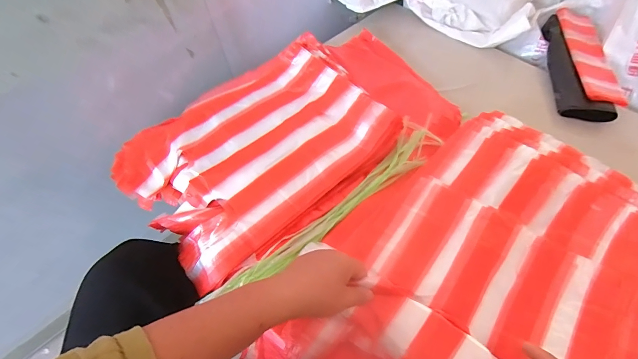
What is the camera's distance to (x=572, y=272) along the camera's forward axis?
1.382 feet

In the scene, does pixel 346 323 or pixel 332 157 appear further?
pixel 332 157

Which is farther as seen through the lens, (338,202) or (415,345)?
(338,202)

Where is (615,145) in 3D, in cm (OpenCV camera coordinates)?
(59.6, -6.8, 64.5)

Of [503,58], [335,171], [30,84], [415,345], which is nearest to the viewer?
[415,345]

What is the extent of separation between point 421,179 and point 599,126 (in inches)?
17.82

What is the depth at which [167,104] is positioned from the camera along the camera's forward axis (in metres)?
0.785

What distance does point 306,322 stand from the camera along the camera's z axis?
0.419 metres

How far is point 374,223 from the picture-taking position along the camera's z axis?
496 mm

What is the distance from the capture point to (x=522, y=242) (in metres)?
0.447

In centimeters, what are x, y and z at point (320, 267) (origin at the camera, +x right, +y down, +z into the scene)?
(0.1, 10.1, 36.8)

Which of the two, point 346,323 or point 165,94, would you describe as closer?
point 346,323

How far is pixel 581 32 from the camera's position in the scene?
0.729 meters

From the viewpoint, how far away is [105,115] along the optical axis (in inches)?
30.66

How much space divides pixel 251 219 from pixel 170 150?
0.733 feet

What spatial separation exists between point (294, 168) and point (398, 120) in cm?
19.6

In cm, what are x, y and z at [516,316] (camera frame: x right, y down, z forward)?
(25.3, 17.6, 41.3)

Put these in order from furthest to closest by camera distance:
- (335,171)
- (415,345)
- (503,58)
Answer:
(503,58) → (335,171) → (415,345)

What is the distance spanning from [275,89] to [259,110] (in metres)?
0.063

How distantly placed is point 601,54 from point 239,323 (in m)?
0.883

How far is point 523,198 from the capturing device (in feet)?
1.555

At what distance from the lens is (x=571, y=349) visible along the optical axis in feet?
1.256

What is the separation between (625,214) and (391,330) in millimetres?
373
